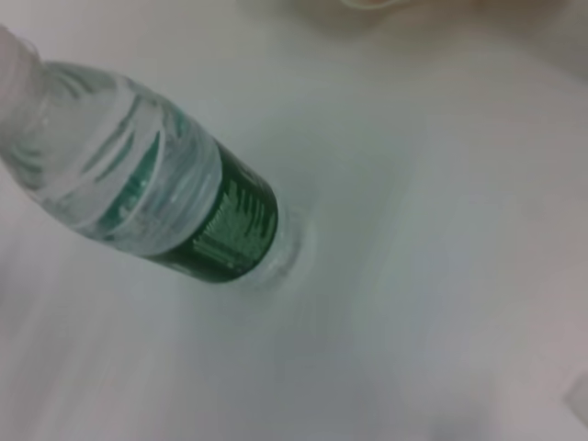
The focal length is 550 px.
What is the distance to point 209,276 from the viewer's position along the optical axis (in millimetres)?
248

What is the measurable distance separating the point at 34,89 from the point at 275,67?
185 millimetres

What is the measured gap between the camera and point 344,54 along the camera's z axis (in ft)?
1.012

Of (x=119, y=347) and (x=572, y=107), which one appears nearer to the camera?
(x=572, y=107)

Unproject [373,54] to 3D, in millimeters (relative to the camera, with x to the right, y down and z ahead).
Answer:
(39, -90, 301)

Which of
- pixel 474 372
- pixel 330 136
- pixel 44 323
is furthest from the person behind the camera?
pixel 44 323

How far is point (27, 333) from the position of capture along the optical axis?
33.5cm

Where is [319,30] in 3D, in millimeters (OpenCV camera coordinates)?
(11, -110, 320)

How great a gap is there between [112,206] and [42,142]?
0.098 feet

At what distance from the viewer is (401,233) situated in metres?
0.263

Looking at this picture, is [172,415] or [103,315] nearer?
[172,415]

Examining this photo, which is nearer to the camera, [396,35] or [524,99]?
[524,99]

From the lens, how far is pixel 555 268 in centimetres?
23.2

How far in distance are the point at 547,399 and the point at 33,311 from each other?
0.931 ft

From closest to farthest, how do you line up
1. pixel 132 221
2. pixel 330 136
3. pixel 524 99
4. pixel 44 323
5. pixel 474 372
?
1. pixel 132 221
2. pixel 474 372
3. pixel 524 99
4. pixel 330 136
5. pixel 44 323

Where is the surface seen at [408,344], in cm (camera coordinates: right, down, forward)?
(4.8, 5.4, 24.6)

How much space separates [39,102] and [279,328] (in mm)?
155

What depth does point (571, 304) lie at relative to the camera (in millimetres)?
225

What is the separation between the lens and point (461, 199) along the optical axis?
0.843ft

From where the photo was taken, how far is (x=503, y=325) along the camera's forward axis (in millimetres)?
233

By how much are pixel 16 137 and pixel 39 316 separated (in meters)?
0.205

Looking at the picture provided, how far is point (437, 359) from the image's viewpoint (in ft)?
0.785

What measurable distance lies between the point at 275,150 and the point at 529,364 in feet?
0.541
